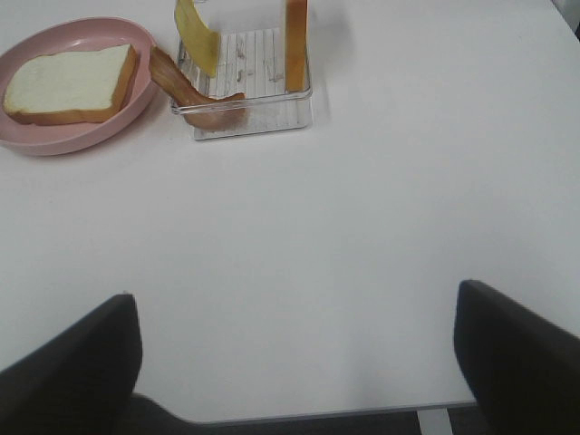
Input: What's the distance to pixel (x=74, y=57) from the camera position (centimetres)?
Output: 50.9 centimetres.
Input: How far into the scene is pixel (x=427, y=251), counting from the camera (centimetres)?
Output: 35.6 centimetres.
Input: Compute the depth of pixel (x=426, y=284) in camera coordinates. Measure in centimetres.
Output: 34.1 centimetres.
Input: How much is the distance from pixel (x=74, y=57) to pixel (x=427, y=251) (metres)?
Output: 0.429 metres.
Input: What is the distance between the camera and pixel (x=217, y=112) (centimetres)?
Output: 41.9 centimetres.
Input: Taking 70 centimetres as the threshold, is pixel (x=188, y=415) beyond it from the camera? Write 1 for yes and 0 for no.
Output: 0
